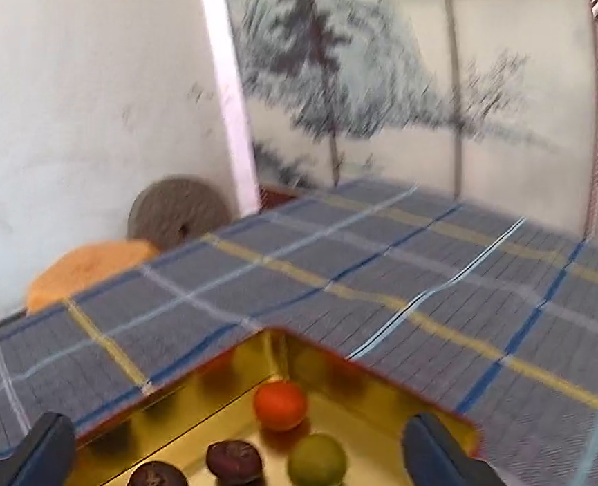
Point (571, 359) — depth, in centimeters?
30.6 cm

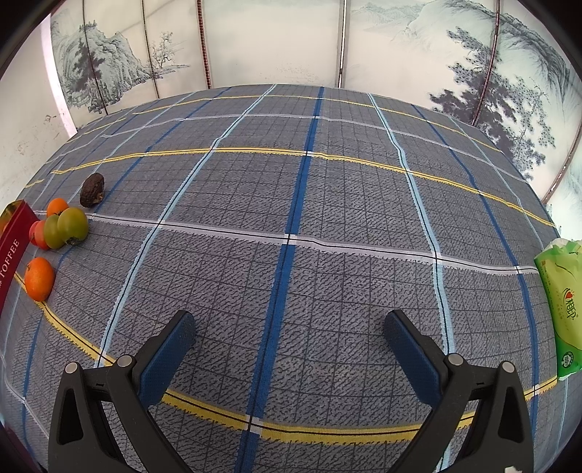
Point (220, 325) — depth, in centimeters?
11.2 cm

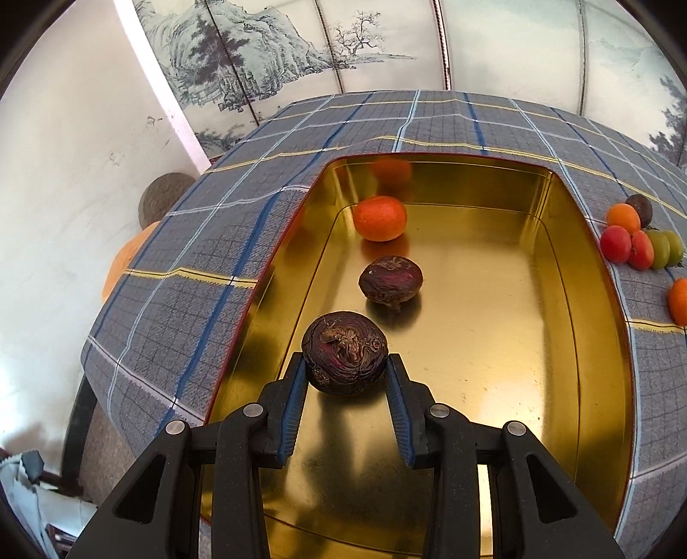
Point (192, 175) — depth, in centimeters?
140.9 cm

